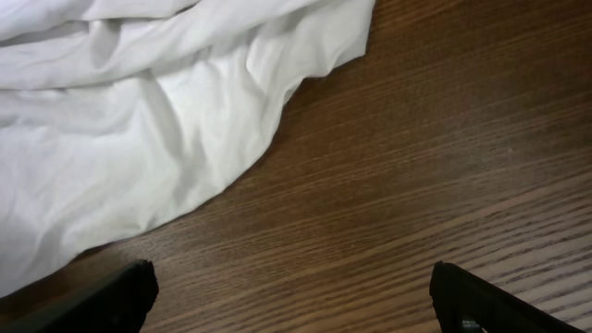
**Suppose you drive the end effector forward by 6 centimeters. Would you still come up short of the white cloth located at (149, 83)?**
yep

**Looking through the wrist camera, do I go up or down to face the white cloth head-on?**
Shift up, then it points at the white cloth.

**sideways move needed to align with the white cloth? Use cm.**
My estimate is 9.6 centimeters to the left.

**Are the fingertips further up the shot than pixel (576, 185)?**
Nope.

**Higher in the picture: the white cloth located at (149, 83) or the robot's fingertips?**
In the picture, the white cloth located at (149, 83) appears higher than the robot's fingertips.

